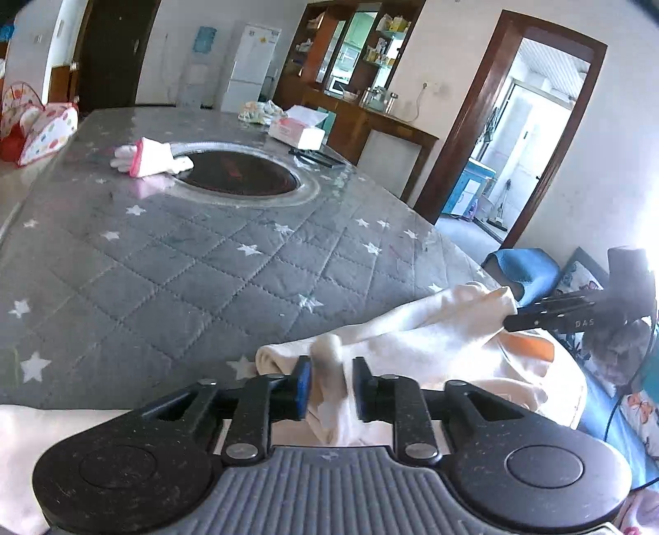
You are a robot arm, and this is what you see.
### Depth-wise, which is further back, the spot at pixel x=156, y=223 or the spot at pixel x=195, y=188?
Looks like the spot at pixel x=195, y=188.

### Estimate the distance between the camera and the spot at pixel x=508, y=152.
325.0 centimetres.

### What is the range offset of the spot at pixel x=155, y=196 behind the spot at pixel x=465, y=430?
About 26.5 centimetres further away.

